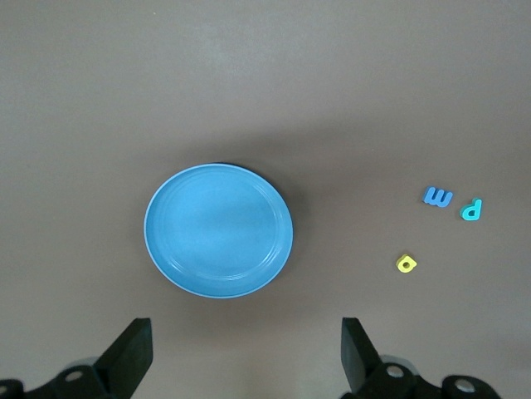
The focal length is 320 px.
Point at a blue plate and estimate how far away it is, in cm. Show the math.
Location: (218, 228)
Opposite edges: (144, 231), (292, 231)
Apparent span = 292 - 144 = 148 px
Physical span ~ 19.6 cm
Depth = focal length * physical span / apparent span = 320 * 19.6 / 148 = 42.4 cm
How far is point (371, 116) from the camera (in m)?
0.407
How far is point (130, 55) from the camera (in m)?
0.373
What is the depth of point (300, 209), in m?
0.445
